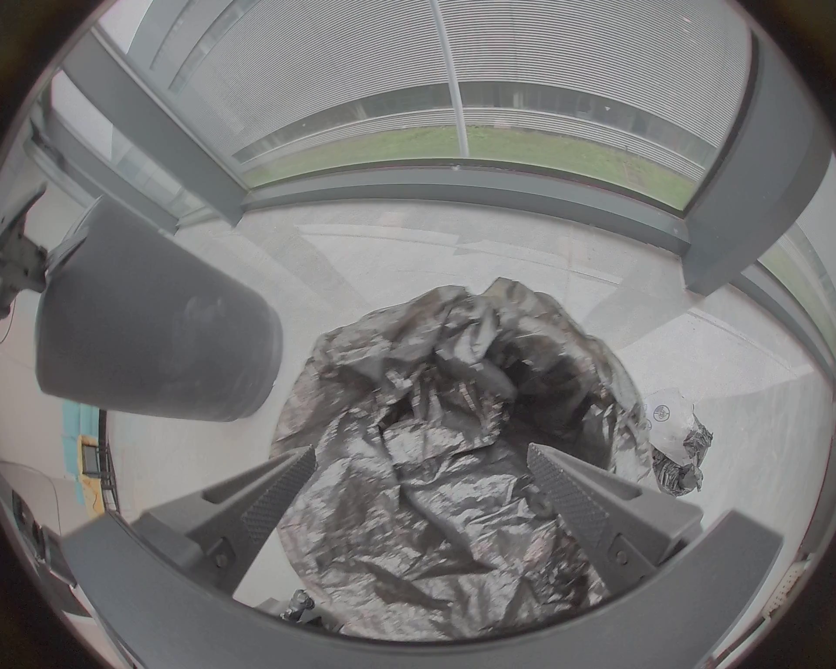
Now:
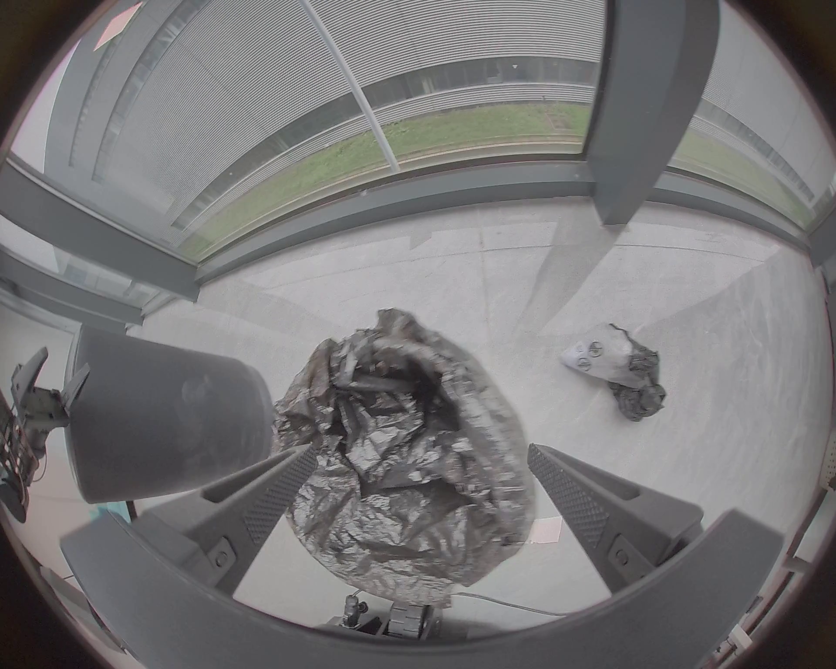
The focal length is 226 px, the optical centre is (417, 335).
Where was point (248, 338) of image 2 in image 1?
[277, 279]
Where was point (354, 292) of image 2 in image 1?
[415, 265]
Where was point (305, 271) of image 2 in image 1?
[364, 228]
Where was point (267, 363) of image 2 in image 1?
[289, 311]
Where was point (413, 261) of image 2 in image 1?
[491, 254]
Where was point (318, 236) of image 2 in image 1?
[389, 196]
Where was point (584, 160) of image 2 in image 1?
[683, 218]
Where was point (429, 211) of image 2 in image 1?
[520, 210]
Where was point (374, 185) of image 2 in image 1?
[469, 164]
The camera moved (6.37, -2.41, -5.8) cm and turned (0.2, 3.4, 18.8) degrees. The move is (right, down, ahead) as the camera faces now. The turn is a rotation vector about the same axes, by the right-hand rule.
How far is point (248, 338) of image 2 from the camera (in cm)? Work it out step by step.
Match in image 1: (277, 279)
Lens distortion: too large to triangulate
Depth by eye ≈ 55.9 cm
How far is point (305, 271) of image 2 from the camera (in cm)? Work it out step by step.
Match in image 1: (364, 228)
Lens distortion: too large to triangulate
Depth by eye ≈ 52.8 cm
